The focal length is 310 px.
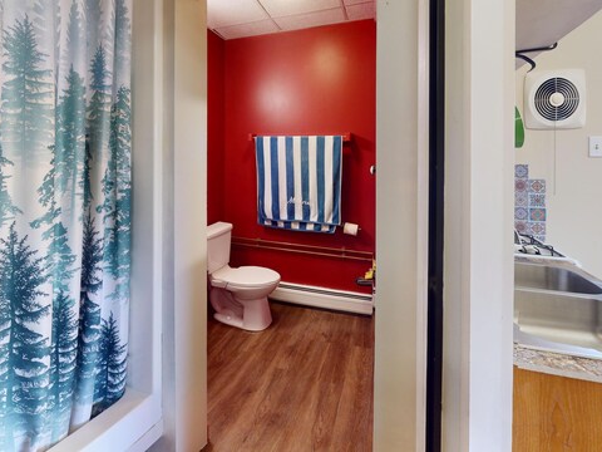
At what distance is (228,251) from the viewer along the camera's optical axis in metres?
2.68

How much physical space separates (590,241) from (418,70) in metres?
1.84

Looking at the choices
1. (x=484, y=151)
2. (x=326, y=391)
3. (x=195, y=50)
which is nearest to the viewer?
(x=484, y=151)

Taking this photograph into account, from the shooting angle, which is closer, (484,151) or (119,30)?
(484,151)

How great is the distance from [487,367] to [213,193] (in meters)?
2.63

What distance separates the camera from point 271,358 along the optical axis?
2.01m

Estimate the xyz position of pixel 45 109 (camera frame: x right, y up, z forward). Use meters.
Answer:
(-0.71, 0.32, 0.83)

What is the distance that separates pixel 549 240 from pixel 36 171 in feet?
7.84

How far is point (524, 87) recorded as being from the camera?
5.04ft

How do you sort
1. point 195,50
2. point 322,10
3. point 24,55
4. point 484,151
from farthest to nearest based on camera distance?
point 322,10, point 195,50, point 24,55, point 484,151

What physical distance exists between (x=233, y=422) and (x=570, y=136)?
7.66ft

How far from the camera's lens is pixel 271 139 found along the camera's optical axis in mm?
2709

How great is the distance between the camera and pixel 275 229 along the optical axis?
9.45ft

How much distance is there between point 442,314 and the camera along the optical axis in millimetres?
593

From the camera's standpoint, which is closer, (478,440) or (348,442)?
(478,440)

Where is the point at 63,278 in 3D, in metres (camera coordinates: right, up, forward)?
(-0.72, -0.16, 0.91)

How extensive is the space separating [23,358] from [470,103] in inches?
48.4

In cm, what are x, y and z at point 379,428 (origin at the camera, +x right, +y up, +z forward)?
(17, -44, 67)

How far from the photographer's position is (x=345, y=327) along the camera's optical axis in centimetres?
246

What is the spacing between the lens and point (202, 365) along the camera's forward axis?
1327 mm

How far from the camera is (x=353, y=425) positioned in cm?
149

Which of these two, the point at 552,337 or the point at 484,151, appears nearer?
the point at 484,151

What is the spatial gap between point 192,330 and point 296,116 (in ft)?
6.71
